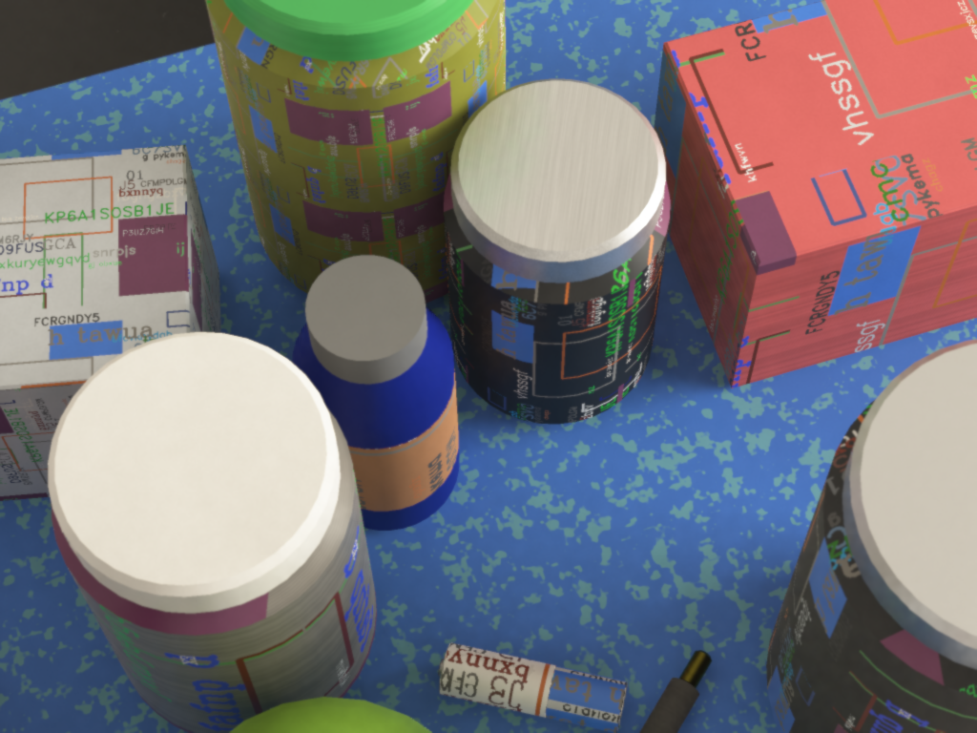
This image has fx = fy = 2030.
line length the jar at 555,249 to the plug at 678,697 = 0.131 m
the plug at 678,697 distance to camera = 0.552 m
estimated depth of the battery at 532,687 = 0.548 m
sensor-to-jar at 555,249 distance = 0.509 m
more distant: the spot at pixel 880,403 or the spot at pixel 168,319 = the spot at pixel 168,319
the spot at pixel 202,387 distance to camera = 0.476 m
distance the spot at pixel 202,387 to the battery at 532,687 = 0.135 m
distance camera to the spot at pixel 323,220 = 0.564 m
